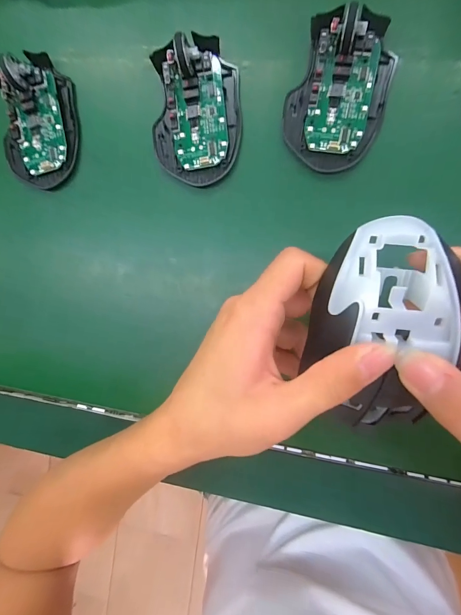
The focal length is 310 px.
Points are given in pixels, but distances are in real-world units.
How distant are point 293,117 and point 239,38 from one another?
0.292 ft

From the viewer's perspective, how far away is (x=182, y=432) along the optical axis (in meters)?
0.155

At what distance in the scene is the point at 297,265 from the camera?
0.156 metres

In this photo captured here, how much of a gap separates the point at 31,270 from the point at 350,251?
0.801 m

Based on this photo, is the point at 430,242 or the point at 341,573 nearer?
the point at 430,242

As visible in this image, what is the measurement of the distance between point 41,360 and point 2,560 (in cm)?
64.3

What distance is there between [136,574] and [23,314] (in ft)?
3.523

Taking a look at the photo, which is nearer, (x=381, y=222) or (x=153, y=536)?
(x=381, y=222)

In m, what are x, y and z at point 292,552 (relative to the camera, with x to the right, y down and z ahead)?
(0.057, 0.224, 0.272)

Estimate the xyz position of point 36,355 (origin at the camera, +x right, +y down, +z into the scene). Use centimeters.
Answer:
(-48.5, 12.2, 79.0)

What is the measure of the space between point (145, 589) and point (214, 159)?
4.907 ft

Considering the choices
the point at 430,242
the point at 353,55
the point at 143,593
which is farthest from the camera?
the point at 143,593

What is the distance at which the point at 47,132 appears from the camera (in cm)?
28.7

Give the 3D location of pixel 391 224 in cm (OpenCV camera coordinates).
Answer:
(7.8, -4.0, 14.7)

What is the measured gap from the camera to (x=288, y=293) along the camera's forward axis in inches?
6.14

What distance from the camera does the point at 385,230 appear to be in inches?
5.78

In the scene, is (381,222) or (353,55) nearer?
(381,222)

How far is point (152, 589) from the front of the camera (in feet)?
3.708

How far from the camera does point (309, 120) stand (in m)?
0.242

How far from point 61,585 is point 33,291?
66.5 centimetres

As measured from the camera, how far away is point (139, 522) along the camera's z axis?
1.164 metres

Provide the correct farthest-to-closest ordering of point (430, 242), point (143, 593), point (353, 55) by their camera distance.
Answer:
1. point (143, 593)
2. point (353, 55)
3. point (430, 242)

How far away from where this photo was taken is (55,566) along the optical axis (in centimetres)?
23.4
